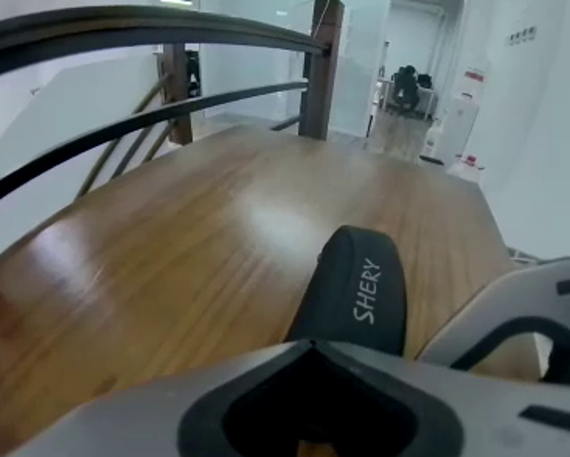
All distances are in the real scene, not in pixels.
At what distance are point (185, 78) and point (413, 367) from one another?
2.406 metres

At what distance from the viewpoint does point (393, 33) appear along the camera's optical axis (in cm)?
390.5

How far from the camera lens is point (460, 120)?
71.83 inches

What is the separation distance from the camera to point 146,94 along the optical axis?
1697mm

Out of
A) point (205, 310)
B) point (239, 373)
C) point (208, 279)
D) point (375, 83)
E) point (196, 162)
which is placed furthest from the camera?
point (375, 83)

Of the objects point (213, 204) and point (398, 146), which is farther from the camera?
point (398, 146)

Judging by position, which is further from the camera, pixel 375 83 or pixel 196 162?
pixel 375 83

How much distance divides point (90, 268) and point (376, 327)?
27.0 cm

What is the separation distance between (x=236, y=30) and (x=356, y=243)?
716mm

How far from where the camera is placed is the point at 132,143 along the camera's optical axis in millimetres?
1764

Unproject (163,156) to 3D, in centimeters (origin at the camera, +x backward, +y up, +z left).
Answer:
(-43.0, 14.1, 24.0)

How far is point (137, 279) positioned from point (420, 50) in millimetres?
6170

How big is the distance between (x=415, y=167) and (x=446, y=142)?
221.9 centimetres

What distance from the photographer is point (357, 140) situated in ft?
9.949

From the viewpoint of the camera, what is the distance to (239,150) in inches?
17.83

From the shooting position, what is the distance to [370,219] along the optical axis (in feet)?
0.924

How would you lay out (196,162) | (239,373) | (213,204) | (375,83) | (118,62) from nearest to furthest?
(239,373), (213,204), (196,162), (118,62), (375,83)

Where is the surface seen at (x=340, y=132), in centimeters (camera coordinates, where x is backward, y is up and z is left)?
(-326.5, 142.4, -81.4)

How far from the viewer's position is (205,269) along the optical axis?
215mm

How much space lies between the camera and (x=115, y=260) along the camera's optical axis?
219 mm

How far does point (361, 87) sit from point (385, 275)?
340.3 centimetres

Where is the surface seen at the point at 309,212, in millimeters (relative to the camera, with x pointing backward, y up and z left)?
(-291, 21, -31)

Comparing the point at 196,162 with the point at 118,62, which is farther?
the point at 118,62
